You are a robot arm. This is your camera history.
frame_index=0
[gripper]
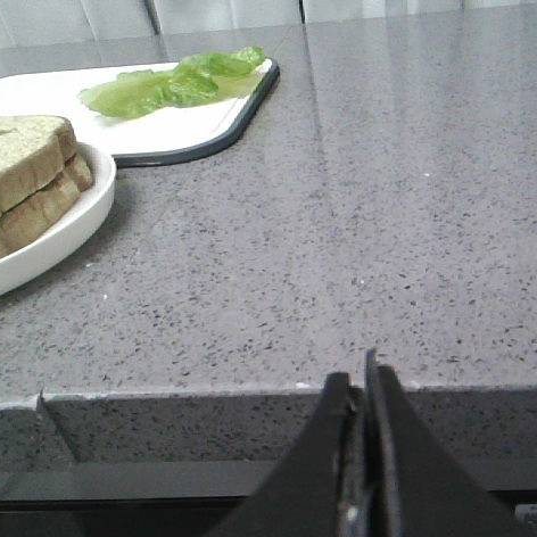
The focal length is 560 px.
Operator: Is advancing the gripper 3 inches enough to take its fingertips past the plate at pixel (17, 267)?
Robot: no
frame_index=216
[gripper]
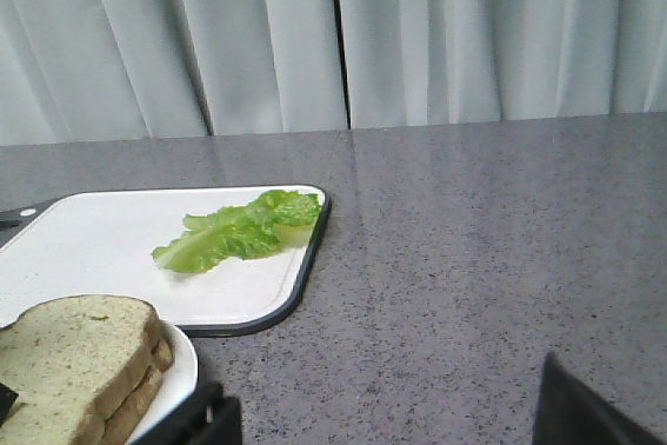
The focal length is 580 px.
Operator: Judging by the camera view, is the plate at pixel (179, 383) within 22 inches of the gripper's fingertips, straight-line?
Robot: yes
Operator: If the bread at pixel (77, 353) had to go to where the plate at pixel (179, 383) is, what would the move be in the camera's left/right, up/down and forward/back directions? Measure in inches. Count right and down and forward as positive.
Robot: (2.2, 0.8, 0.5)
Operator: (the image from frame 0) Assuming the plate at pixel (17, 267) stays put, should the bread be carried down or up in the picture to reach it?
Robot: down
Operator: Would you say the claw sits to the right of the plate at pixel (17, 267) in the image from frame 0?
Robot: yes
